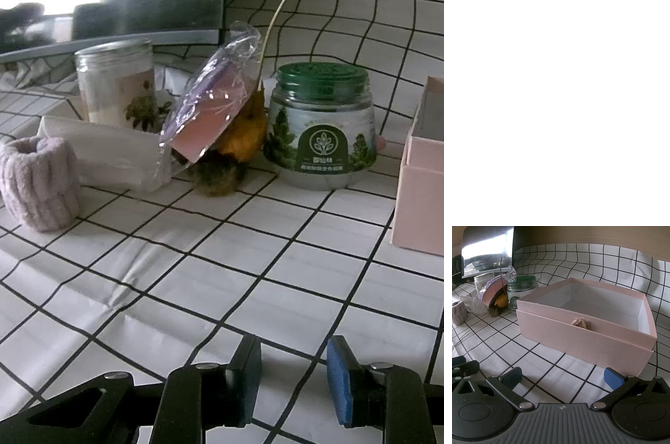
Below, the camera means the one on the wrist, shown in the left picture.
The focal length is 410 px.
Of the spot at (410, 148) and the green-lidded jar at (321, 127), the more distant from the viewpoint is the green-lidded jar at (321, 127).
Of the white tray at (107, 150) and the lilac knitted cuff at (37, 183), the more distant from the viewpoint is the white tray.
Of the spot at (206, 233) and the spot at (102, 84), the more distant from the viewpoint is the spot at (102, 84).
Of the wrapped bouquet at (212, 116) and the spot at (320, 4), the more distant from the viewpoint is the spot at (320, 4).
Of the spot at (443, 69) and the spot at (349, 106), the more distant from the viewpoint is the spot at (443, 69).
The estimated depth of the spot at (329, 250) from the camera is 8.7 inches.
